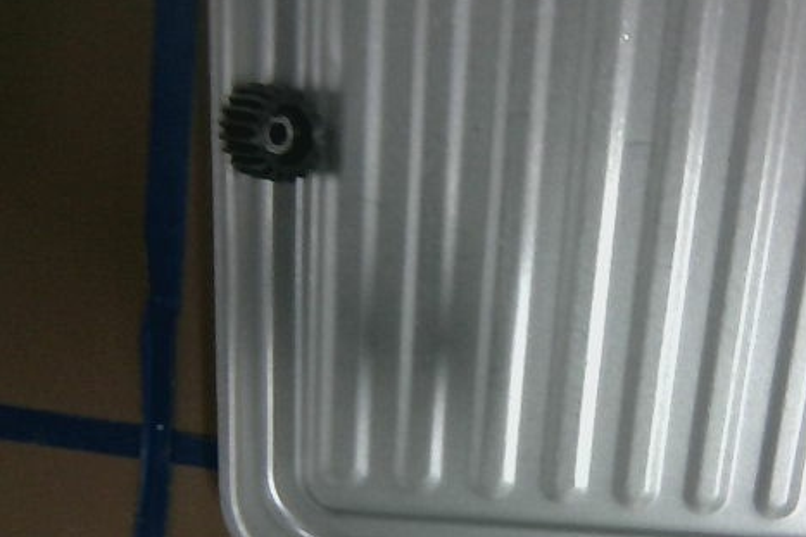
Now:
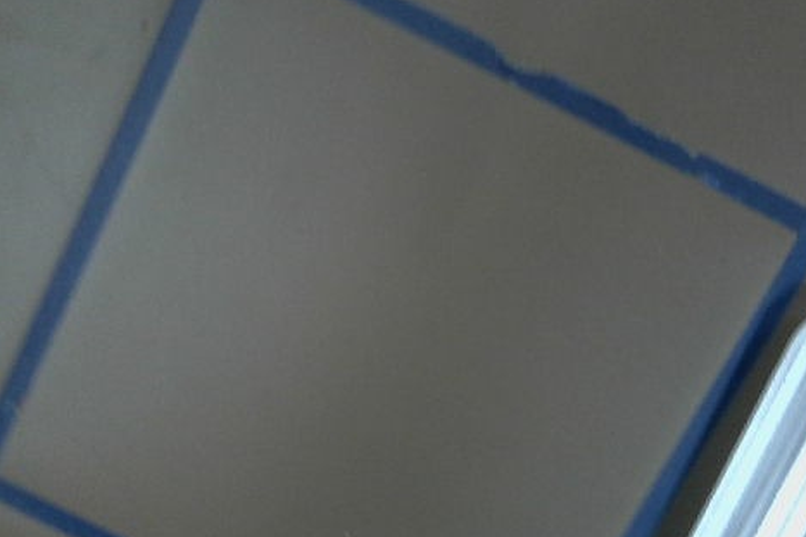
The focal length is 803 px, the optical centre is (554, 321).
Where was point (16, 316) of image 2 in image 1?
out of view
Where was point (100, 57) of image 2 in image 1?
out of view
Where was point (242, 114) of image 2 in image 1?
out of view
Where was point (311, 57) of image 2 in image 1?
out of view
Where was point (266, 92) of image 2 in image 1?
out of view
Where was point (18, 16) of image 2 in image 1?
out of view
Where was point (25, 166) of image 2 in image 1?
out of view
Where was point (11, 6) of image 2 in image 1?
out of view
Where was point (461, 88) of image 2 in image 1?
out of view
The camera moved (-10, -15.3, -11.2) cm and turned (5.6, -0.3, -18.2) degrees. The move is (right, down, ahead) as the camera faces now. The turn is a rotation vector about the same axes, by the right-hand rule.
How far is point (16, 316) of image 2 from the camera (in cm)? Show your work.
Match in image 1: out of view, so can't triangulate
Depth ~ 31.0 cm
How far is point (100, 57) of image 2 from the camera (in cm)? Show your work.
Match in image 1: out of view, so can't triangulate
Depth ~ 29.4 cm
